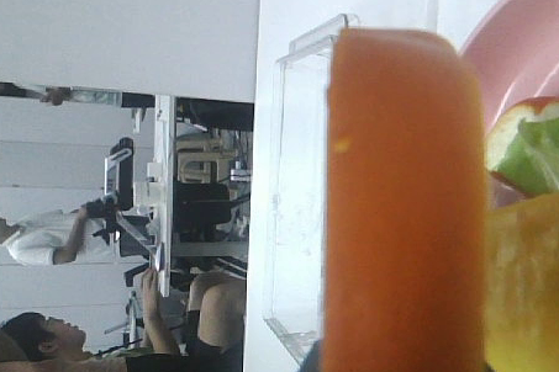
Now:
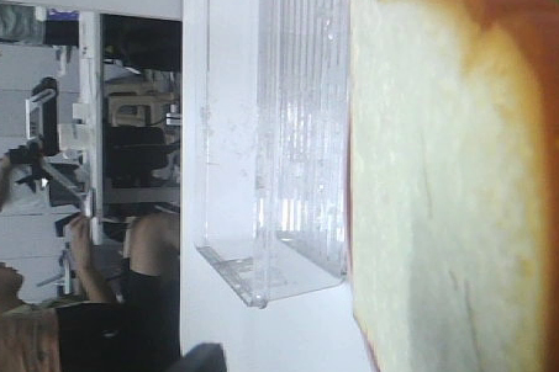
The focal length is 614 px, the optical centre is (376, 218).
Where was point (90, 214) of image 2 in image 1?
[159, 268]
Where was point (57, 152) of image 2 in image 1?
[131, 207]
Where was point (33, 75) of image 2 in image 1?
[111, 132]
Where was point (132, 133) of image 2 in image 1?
[199, 190]
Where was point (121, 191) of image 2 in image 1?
[187, 245]
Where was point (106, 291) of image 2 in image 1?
[170, 341]
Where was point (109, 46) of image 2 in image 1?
[180, 106]
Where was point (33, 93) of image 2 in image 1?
[112, 151]
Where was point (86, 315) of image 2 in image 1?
[153, 366]
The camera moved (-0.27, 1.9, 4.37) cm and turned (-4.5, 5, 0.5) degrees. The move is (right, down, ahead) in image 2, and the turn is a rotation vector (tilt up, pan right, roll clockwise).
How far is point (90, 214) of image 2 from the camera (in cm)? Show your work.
In image 1: (159, 268)
Lens distortion: small
With the camera's turn undone = (159, 268) rotated by (4.5, -5, -0.5) degrees = (98, 223)
Shift in y = 223 - 214 = 9 px, too small to triangulate
Depth by eye ≈ 186.2 cm
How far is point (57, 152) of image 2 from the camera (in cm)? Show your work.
In image 1: (131, 207)
Lens distortion: small
With the camera's turn undone = (131, 207) rotated by (4.5, -5, -0.5) degrees = (65, 160)
Shift in x = 65 - 57 = 8 px, too small to triangulate
Depth by eye ≈ 207.0 cm
